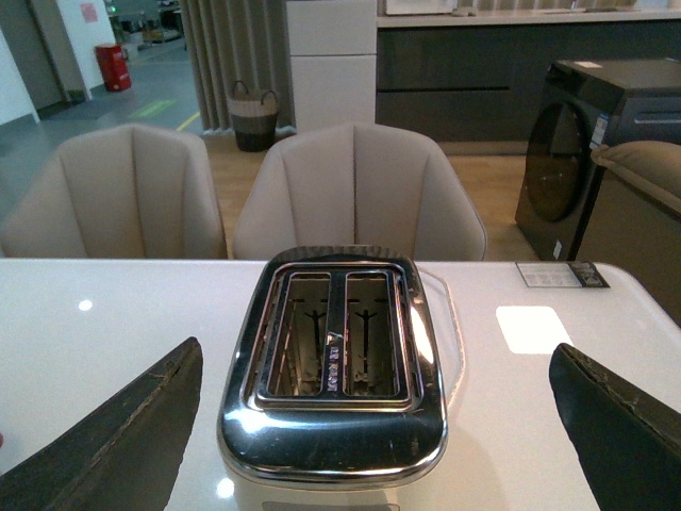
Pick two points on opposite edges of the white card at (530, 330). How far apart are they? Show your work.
Physical size ≈ 9.5 cm
Edge pixels: (501, 330), (565, 330)
Apparent size = 565 - 501 = 64 px
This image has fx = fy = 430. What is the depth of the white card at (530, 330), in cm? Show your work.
Distance = focal length * physical size / apparent size = 430 * 9.5 / 64 = 63.8 cm
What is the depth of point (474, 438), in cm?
47.1
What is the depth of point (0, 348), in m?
0.610
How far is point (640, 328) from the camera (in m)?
0.622
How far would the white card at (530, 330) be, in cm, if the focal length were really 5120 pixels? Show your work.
Distance = focal length * physical size / apparent size = 5120 * 9.5 / 64 = 760.0 cm
